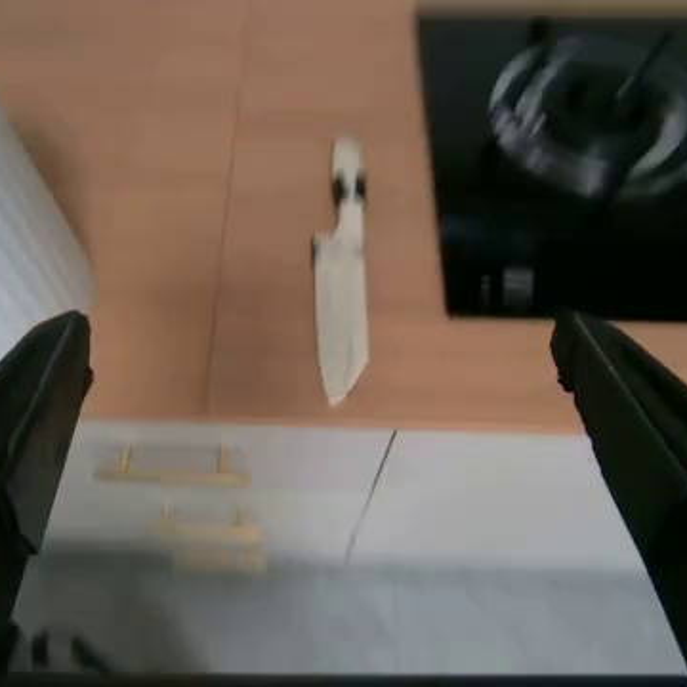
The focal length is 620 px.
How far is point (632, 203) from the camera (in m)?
0.550
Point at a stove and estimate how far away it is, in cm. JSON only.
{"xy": [661, 149], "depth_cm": 56.1}
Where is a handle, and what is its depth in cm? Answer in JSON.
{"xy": [126, 468], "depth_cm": 60.9}
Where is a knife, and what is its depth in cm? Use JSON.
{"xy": [340, 270], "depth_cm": 51.5}
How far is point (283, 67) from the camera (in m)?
0.639
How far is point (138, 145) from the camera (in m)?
0.597
